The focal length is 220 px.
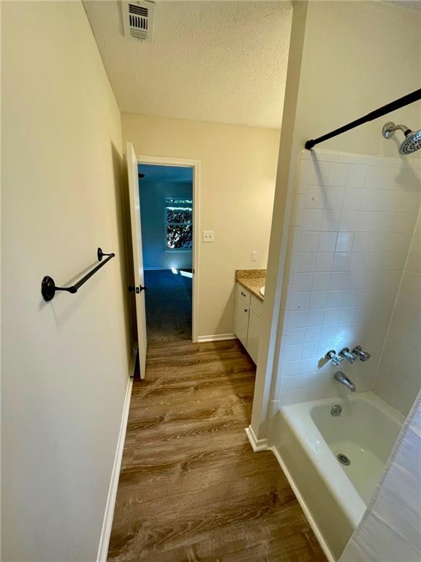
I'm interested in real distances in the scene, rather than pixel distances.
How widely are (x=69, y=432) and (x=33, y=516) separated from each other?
0.76ft

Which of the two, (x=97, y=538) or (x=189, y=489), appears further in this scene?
(x=189, y=489)

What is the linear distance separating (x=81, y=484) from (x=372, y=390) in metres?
1.83

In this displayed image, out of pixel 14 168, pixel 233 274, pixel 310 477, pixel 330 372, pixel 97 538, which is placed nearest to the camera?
pixel 14 168

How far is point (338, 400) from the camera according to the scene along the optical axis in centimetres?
152

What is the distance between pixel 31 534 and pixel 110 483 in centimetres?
88

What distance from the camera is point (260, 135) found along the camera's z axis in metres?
2.34

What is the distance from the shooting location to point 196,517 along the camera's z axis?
1.18 metres

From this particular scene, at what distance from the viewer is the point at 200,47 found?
1249 mm

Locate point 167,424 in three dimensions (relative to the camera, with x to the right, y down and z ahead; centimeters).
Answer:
(-33, 112, 171)

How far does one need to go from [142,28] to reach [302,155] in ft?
3.51

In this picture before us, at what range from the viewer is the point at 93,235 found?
111 centimetres

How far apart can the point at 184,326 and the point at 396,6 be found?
3.14 meters

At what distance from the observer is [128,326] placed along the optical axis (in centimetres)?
213

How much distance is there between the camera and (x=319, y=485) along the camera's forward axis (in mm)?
1104

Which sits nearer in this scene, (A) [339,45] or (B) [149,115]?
(A) [339,45]

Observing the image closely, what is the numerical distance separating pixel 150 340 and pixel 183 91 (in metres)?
2.54

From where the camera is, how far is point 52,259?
2.23 ft

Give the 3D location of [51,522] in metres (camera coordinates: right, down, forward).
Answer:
(-0.45, 0.68, 0.61)

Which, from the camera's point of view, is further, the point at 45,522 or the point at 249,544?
the point at 249,544

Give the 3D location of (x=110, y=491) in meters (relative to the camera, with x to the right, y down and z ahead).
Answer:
(-0.55, 1.14, 1.19)

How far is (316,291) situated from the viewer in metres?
1.28

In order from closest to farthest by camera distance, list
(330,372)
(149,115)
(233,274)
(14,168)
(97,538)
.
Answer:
1. (14,168)
2. (97,538)
3. (330,372)
4. (149,115)
5. (233,274)
